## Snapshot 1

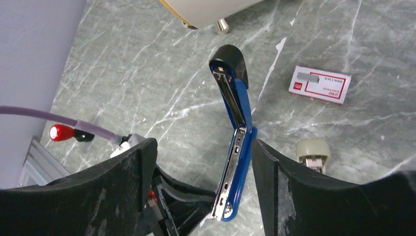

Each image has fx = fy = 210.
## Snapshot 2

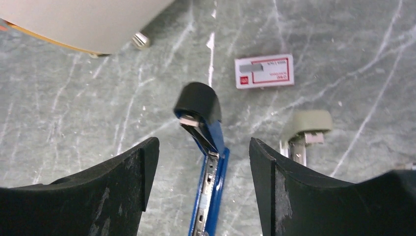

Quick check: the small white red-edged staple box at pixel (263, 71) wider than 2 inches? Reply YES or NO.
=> NO
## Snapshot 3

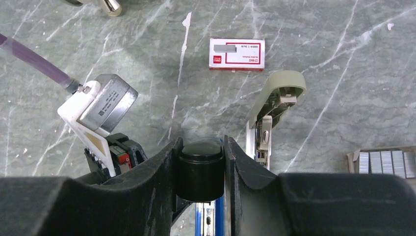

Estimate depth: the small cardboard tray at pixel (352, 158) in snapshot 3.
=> It's roughly 10.3 inches from the lens.
